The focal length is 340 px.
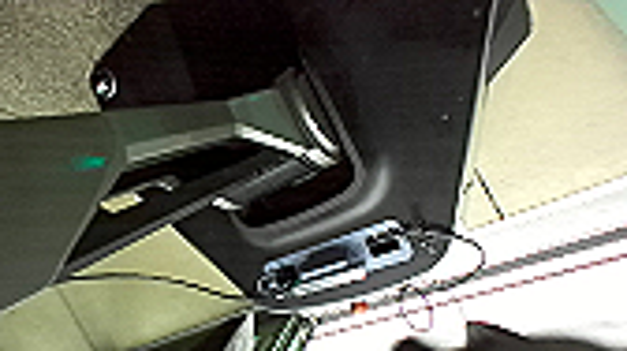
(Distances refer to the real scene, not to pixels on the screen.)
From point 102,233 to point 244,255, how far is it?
14.77 inches

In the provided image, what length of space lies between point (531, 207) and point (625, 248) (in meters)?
0.171

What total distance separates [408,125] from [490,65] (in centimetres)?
12.9

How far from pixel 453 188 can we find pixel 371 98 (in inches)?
5.62

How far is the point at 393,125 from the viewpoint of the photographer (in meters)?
0.403

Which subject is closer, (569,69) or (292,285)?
(292,285)

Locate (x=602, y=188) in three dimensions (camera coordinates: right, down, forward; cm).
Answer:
(53.7, 2.3, 62.4)

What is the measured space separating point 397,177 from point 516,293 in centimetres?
53.1

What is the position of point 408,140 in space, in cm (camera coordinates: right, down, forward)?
(11.3, -4.3, 39.9)

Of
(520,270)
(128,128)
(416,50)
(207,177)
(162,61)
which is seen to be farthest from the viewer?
(520,270)

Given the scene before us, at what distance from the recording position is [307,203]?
45.8 cm

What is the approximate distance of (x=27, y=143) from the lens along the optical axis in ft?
0.488

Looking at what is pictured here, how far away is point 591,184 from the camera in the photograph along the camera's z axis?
62.9 centimetres

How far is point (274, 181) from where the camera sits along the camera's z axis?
0.406 meters

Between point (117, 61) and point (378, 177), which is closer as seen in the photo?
point (378, 177)

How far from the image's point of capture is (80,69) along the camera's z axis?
1002 millimetres

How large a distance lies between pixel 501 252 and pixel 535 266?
69 mm

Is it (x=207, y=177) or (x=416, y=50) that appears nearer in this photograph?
(x=207, y=177)

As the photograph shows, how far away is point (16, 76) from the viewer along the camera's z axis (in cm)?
113.1

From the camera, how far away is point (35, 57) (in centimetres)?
106.9

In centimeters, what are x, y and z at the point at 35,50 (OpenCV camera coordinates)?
(-87.5, -39.7, 106.1)

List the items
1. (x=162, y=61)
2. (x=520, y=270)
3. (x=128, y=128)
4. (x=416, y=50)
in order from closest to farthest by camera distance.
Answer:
(x=128, y=128) < (x=416, y=50) < (x=162, y=61) < (x=520, y=270)

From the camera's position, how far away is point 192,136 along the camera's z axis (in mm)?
248
